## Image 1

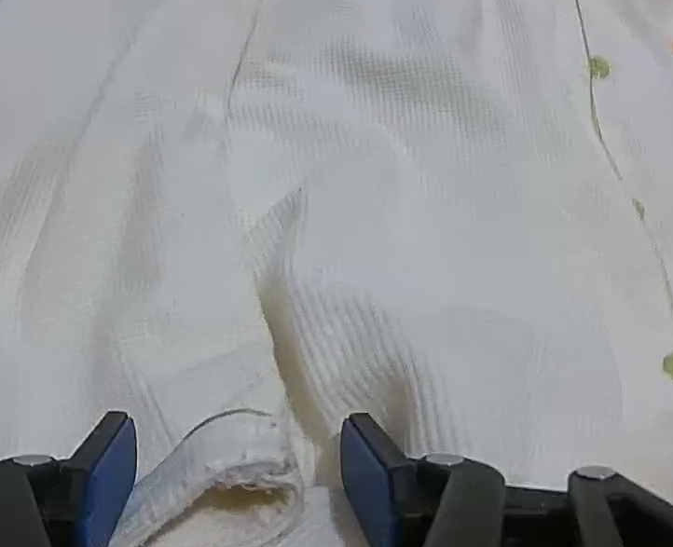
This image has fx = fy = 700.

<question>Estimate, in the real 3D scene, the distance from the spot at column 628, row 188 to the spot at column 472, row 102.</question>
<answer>4.1 in.</answer>
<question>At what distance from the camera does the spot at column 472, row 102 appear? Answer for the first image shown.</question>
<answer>13.6 in.</answer>
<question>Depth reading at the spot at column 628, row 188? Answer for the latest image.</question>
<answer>14.6 in.</answer>
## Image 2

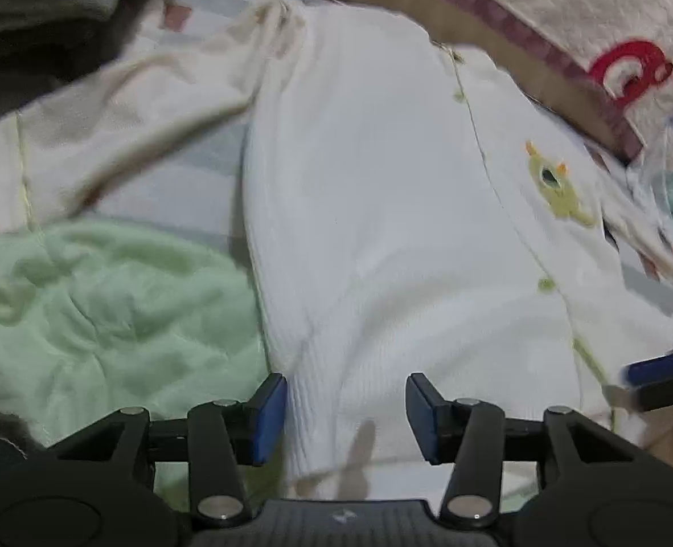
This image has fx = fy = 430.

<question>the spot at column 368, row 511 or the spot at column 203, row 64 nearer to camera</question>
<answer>The spot at column 368, row 511.</answer>
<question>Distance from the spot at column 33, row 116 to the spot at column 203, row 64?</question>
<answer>6.0 in.</answer>
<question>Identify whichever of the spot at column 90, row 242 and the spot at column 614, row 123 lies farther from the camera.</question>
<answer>The spot at column 614, row 123.</answer>
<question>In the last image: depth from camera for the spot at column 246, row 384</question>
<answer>6.7 in.</answer>
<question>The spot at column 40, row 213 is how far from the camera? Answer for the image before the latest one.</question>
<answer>8.4 in.</answer>
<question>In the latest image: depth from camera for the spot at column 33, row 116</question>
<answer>9.1 in.</answer>
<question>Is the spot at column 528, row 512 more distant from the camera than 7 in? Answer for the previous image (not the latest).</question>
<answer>No.</answer>
